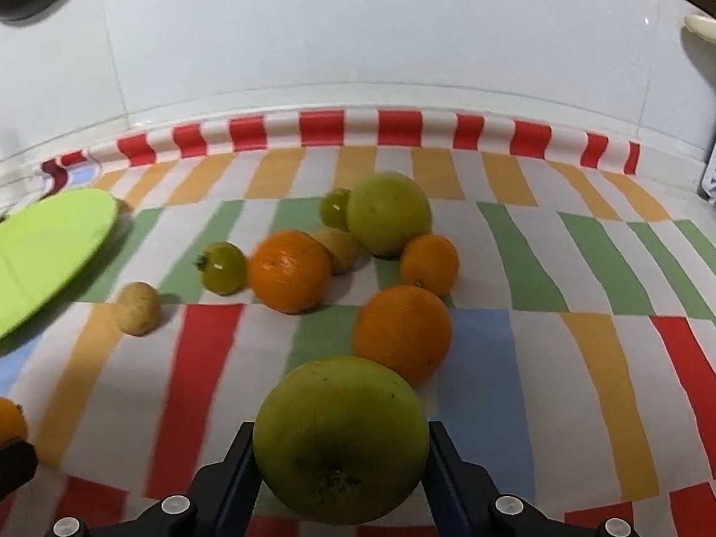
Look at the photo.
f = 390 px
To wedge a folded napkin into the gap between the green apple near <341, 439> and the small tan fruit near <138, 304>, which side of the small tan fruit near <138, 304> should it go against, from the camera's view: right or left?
right
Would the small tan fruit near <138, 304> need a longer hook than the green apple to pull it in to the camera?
yes
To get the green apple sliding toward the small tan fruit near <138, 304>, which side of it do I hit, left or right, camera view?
right
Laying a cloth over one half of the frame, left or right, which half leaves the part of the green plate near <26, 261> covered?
left
